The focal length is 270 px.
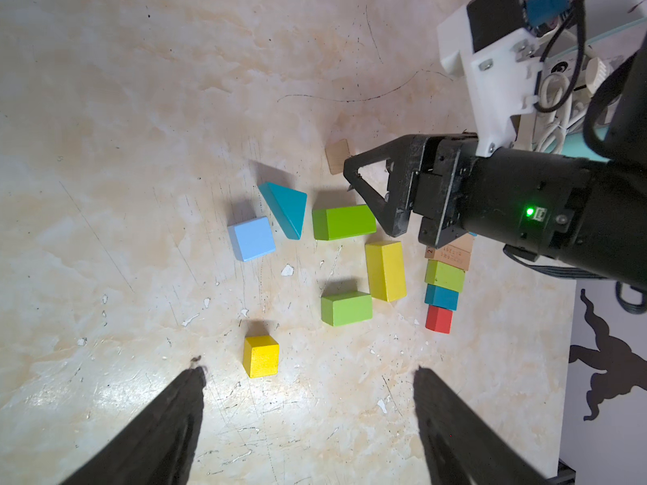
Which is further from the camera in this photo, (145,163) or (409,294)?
(409,294)

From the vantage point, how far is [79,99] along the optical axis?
0.18 metres

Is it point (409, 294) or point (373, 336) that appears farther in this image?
point (409, 294)

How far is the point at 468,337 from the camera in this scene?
0.43 meters

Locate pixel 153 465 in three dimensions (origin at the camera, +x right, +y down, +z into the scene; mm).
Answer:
(-46, 55, 71)

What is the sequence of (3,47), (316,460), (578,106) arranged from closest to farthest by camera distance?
(3,47), (316,460), (578,106)

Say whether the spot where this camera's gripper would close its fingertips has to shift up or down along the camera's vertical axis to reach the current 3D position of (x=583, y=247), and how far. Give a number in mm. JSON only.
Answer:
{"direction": "up", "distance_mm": 45}

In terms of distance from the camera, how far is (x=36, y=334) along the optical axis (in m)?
0.18

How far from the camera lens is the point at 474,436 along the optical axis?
7.0 cm

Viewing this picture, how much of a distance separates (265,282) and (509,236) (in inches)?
7.72

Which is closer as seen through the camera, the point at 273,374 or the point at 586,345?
the point at 273,374

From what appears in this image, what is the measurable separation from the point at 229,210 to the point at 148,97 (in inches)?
4.17

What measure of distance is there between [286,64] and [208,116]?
0.10 m

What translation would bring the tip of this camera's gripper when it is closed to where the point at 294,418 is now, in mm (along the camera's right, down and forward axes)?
(-23, 122, 187)

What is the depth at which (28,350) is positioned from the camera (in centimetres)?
17.4

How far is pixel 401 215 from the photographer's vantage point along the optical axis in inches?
7.92

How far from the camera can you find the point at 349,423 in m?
0.32

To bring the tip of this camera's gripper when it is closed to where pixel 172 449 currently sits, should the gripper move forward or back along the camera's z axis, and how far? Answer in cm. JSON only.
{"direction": "back", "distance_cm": 1.8}

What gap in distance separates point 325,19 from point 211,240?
0.26m

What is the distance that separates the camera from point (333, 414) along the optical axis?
12.14 inches

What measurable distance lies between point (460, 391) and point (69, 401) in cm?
46.3

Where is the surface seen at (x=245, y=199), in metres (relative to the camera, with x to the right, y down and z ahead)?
(-0.074, -0.039, 0.250)

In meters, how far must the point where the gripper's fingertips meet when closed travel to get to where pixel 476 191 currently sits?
0.16

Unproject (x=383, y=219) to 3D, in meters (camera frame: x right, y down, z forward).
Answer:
(0.046, -0.018, 0.215)

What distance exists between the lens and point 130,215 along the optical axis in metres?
0.20

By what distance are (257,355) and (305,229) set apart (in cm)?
12.2

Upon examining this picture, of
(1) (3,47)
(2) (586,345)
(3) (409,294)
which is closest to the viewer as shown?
(1) (3,47)
